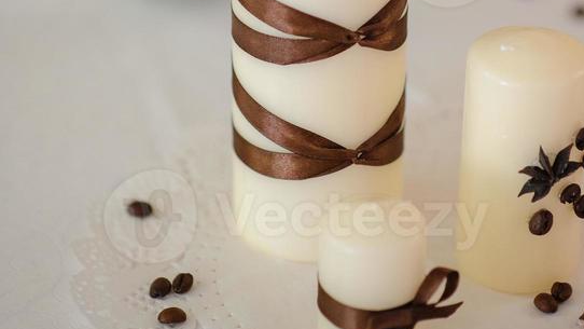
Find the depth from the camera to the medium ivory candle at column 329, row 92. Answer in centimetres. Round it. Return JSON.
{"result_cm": 66}

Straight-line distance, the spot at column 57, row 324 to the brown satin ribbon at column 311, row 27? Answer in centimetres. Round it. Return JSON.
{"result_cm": 16}

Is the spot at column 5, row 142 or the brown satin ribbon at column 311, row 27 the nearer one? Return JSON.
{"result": "brown satin ribbon at column 311, row 27"}

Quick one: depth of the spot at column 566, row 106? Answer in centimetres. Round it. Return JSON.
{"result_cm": 64}

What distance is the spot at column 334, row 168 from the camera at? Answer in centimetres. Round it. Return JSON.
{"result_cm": 67}

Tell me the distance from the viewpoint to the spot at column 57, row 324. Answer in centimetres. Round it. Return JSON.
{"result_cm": 66}

